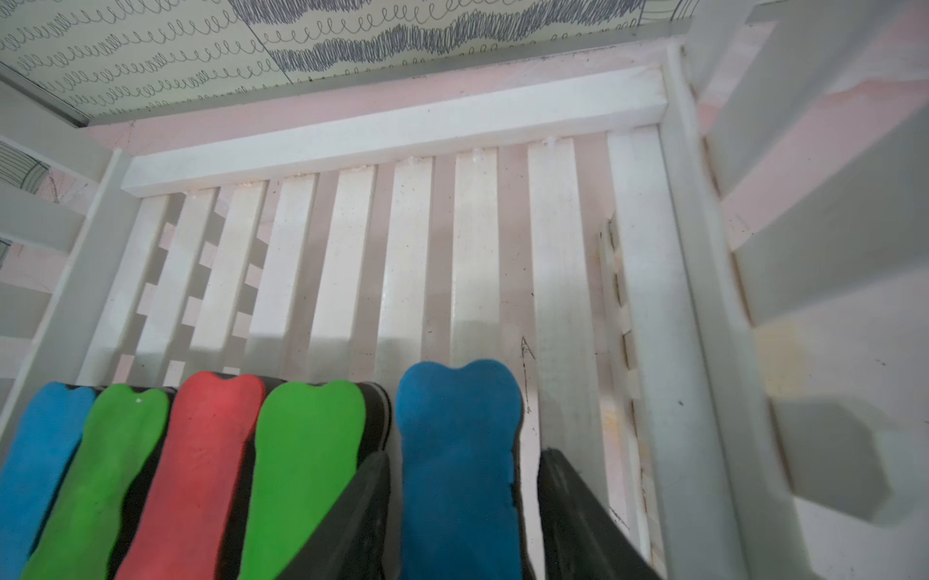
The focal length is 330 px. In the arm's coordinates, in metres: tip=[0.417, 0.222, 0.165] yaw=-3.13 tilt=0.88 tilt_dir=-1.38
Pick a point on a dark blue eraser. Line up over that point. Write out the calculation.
Dark blue eraser: pixel (458, 453)
Going straight down, the gripper lands at: (461, 469)
Gap right in the picture ~ 0.001 m
Gap up in the picture ~ 0.005 m
Picture right, in the arm's axes = (cos(yaw), sin(yaw)) = (cos(-3.13), sin(-3.13)) = (-1.000, -0.012)
Picture up, in the arm's axes = (-sin(yaw), cos(yaw)) = (0.012, -1.000)
Move = gap right * picture right + gap up * picture up = 0.001 * (-1.000, -0.012) + 0.005 * (0.012, -1.000) = (-0.001, -0.005) m
New position = tip + move = (0.417, 0.222) + (-0.001, -0.005) = (0.416, 0.217) m
Distance to move = sqrt((-0.001)**2 + (-0.005)**2) = 0.005 m
Lined up to begin with (within 0.02 m)? 0.005 < 0.02, so yes
